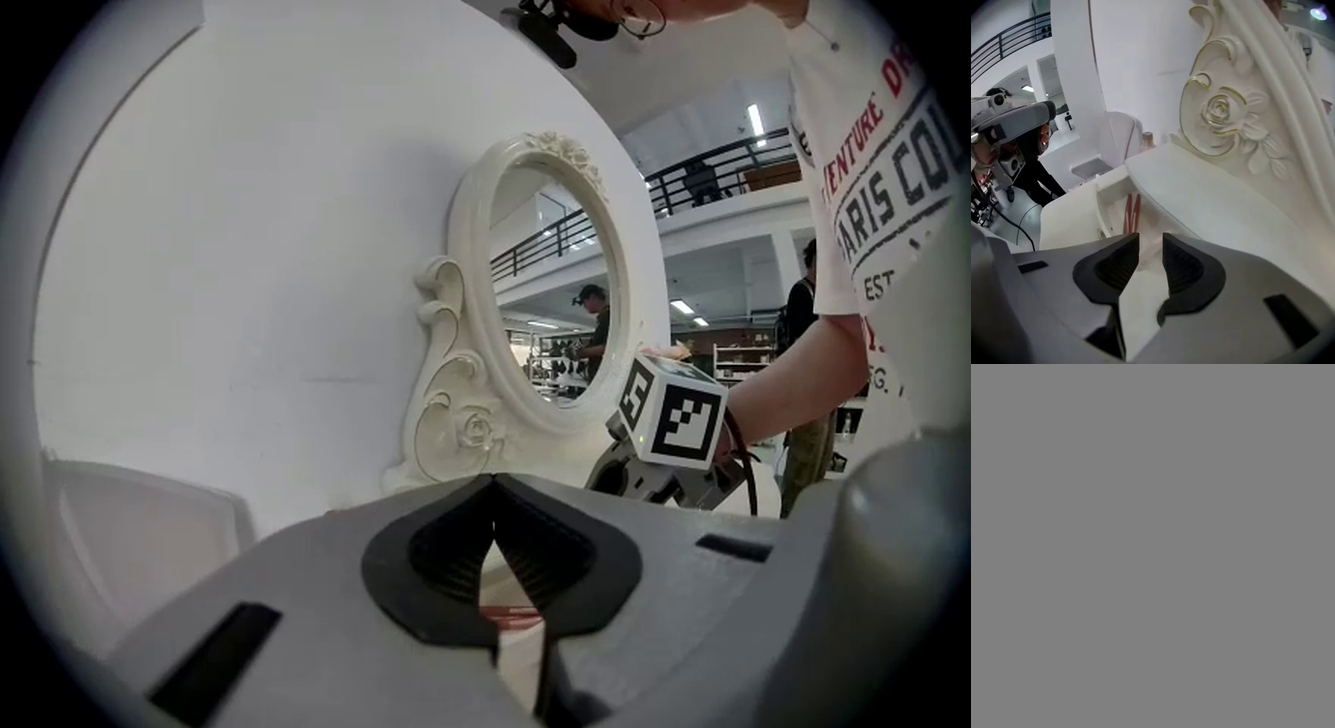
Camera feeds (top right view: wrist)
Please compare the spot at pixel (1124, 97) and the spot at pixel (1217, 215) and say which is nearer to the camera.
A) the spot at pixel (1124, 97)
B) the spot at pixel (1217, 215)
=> B
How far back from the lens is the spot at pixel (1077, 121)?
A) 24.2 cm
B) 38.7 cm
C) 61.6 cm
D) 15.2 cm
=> C
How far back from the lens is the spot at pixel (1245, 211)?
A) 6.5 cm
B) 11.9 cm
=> B
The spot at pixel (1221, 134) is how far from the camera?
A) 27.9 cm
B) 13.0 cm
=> B
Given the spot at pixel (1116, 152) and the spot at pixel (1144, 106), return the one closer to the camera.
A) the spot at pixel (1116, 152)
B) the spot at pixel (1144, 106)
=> B
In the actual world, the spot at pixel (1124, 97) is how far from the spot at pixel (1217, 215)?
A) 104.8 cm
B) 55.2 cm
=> B
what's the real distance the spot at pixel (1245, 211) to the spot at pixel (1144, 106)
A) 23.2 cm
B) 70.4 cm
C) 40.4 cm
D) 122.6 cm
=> C
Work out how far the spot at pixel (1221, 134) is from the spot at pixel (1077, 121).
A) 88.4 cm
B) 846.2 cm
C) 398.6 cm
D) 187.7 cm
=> A
